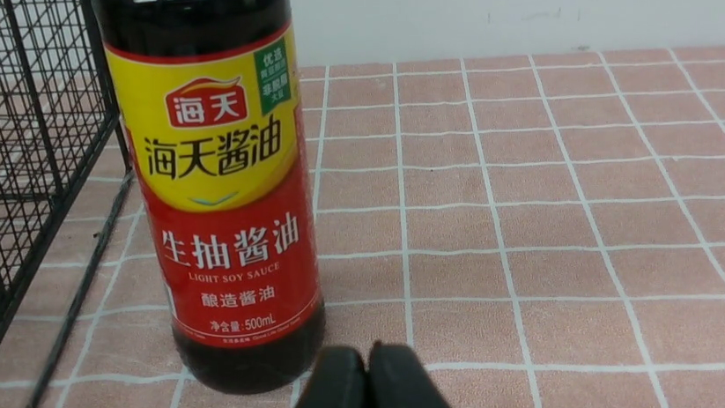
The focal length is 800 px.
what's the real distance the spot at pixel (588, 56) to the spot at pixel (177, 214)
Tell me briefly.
Around 40.9 centimeters, point to point.
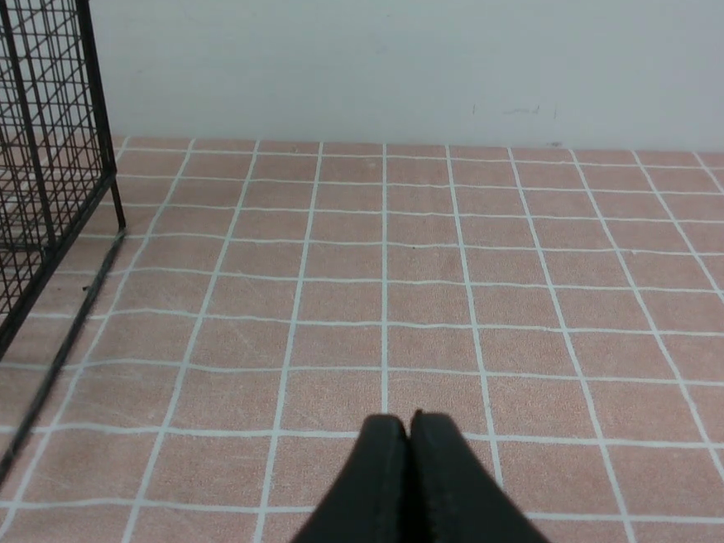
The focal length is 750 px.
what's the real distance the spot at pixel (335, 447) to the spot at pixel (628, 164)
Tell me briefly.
Around 36.1 centimeters, point to point.
